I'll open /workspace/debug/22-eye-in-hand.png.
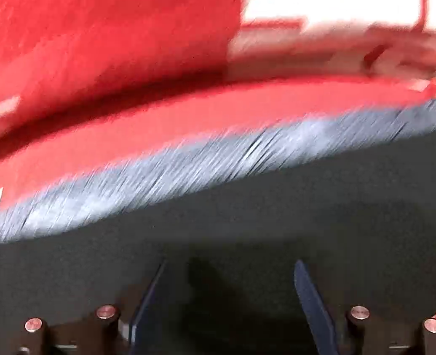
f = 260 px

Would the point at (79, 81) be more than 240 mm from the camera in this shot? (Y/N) N
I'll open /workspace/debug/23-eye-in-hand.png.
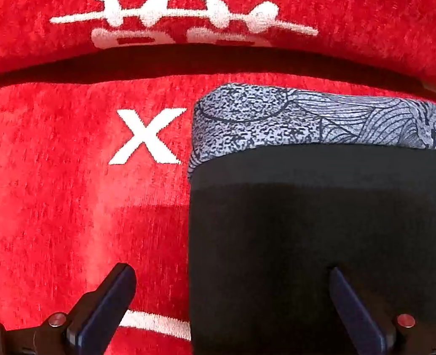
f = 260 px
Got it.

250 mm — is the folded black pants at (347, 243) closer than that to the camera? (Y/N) Y
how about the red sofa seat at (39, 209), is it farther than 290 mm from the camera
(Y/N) N
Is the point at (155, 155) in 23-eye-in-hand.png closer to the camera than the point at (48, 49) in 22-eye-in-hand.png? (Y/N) N
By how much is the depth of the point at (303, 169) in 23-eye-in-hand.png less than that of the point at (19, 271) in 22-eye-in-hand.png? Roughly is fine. 25 mm
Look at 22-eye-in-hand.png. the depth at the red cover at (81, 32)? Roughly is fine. ~124 mm
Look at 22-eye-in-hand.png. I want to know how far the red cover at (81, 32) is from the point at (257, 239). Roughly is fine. ~164 mm
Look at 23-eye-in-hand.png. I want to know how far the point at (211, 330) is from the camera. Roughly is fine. ~103 mm
